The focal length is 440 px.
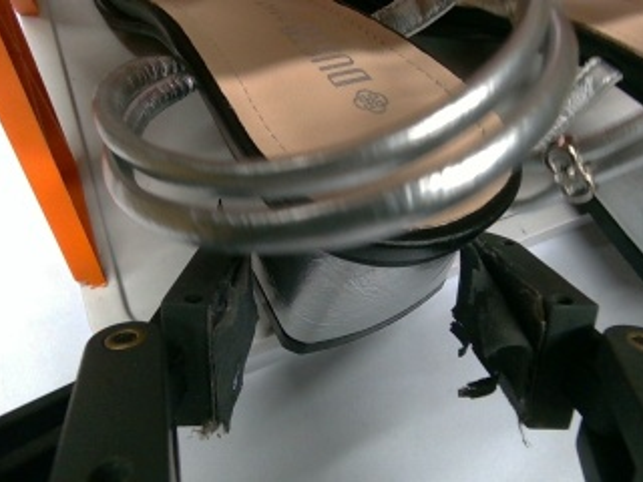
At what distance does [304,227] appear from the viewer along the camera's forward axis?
0.205 ft

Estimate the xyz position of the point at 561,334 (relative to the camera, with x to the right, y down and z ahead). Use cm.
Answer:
(3.9, 1.5, 7.0)

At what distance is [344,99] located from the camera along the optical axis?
0.253ft

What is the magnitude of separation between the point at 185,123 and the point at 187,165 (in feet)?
0.304

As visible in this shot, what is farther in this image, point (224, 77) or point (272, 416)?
point (272, 416)

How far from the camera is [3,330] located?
0.393ft

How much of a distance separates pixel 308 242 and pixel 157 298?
0.075m

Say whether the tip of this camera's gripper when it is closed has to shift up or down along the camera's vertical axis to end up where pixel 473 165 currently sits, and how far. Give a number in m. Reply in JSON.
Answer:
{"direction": "up", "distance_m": 0.019}

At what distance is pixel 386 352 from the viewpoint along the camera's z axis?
134 mm

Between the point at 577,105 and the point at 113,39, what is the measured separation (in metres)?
0.158

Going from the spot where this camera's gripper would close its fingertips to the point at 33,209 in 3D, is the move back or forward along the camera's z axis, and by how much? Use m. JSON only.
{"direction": "forward", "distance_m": 0.023}

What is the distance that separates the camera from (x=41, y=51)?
0.498 ft

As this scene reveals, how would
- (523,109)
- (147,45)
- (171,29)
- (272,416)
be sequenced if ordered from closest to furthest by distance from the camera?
(523,109)
(171,29)
(272,416)
(147,45)

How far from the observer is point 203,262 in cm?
8.2

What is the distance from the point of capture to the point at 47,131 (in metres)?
0.104

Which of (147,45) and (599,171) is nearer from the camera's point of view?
(599,171)

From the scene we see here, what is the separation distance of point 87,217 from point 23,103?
3.6 cm

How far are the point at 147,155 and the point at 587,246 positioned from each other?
16.0 cm

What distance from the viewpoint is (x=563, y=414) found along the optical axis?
74 millimetres

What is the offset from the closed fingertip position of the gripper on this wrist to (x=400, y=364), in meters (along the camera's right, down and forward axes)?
(0.015, 0.030, 0.020)

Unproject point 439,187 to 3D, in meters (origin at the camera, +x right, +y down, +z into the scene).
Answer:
(0.017, -0.008, 0.062)

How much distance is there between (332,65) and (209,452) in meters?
0.099

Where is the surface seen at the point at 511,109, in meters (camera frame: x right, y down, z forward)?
(0.030, -0.021, 0.069)

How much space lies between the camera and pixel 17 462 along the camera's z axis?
0.060 meters

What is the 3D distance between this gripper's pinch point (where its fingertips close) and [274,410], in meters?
0.047

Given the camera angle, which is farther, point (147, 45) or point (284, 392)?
point (147, 45)

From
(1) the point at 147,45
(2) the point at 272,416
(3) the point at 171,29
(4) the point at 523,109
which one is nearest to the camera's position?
(4) the point at 523,109
